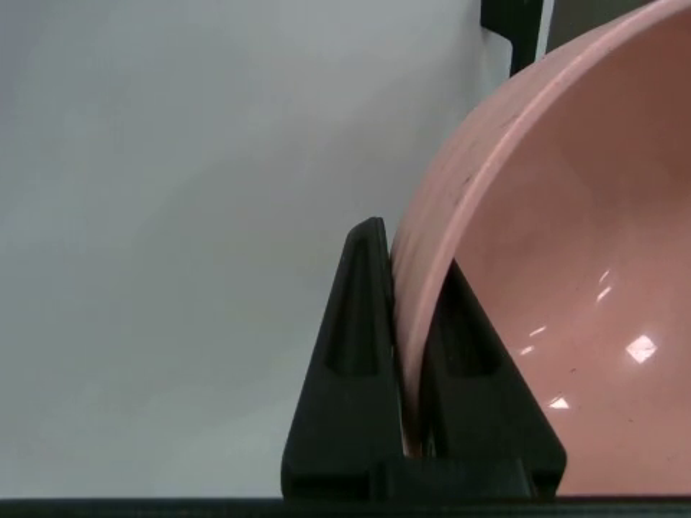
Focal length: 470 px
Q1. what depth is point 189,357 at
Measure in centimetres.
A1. around 23.1 cm

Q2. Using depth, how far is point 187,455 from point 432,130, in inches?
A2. around 9.0 in

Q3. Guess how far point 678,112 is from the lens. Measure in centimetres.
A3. around 12.6 cm

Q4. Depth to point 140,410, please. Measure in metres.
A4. around 0.235 m

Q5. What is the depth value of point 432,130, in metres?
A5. around 0.227 m

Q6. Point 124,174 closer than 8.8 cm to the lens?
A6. nope

